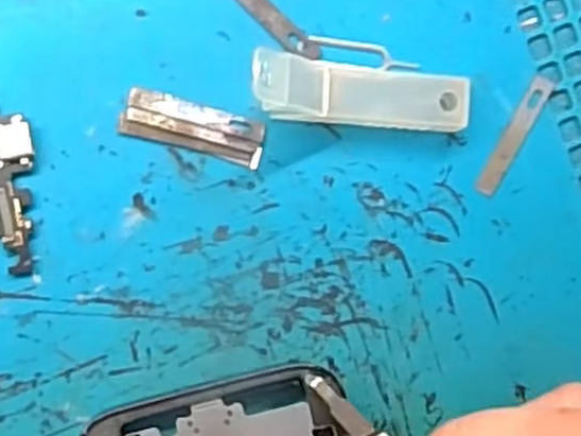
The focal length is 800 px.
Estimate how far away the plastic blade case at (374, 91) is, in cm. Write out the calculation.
Edges: (251, 81), (471, 111)
Real size ≈ 5.6 cm
Apparent size = √((471 − 251)² + (111 − 81)²) = 222 px
Distance from the camera = focal length × real size ÷ apparent size = 800 × 5.6 ÷ 222 = 20.2 cm
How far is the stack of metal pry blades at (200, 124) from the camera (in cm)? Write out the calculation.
Edges: (121, 110), (263, 148)
Real size ≈ 3.8 cm
Apparent size = √((263 − 121)² + (148 − 110)²) = 147 px
Distance from the camera = focal length × real size ÷ apparent size = 800 × 3.8 ÷ 147 = 20.7 cm
